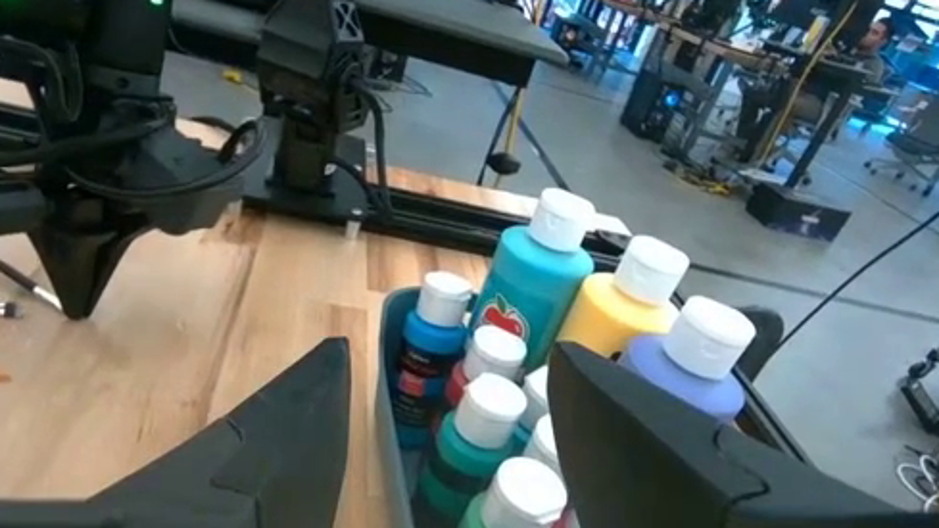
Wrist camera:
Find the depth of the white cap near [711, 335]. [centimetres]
24

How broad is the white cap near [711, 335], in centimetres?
3

